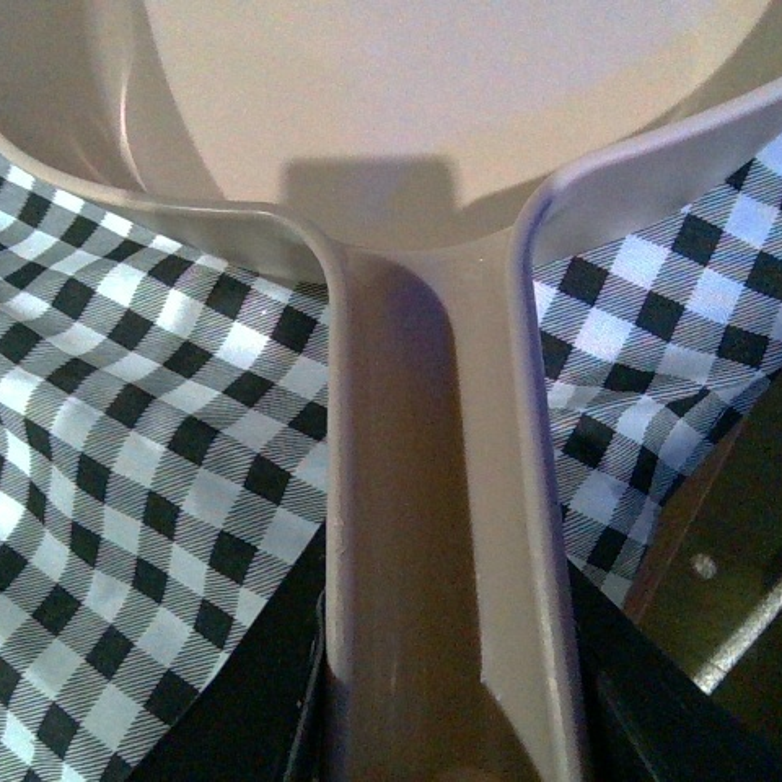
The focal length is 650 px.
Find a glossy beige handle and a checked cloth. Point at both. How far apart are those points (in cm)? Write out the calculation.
Glossy beige handle: at (453, 668), depth ≈ 8.2 cm
Checked cloth: at (90, 456), depth ≈ 16.4 cm
Gap in the image plane ≈ 8.4 cm
Depth gap = 16.4 - 8.2 = 8.2 cm
Total distance = √(gap in the image plane² + depth gap²) = √(8.4² + 8.2²) = 11.7 cm
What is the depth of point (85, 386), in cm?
16.8
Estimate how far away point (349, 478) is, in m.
0.080
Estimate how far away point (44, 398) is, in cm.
16.8
